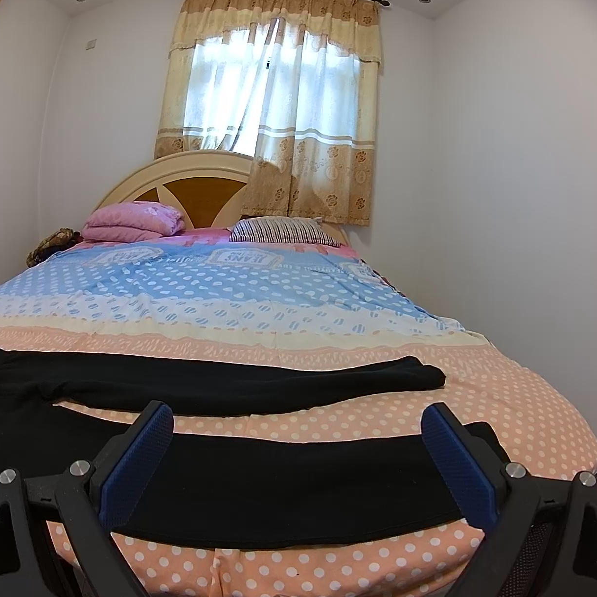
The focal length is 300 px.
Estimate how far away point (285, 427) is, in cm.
34.6
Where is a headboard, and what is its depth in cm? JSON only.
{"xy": [204, 184], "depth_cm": 175.8}
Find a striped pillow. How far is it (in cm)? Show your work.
Pixel: (261, 228)
Endpoints: (233, 227), (326, 232)
Apparent span = sqrt((326 - 233)^2 + (232 - 227)^2) = 93 px
Actual span ≈ 52.3 cm
Depth = focal length * actual span / apparent span = 300 * 52.3 / 93 = 168.7 cm
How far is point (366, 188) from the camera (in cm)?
188.1
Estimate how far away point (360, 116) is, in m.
1.68
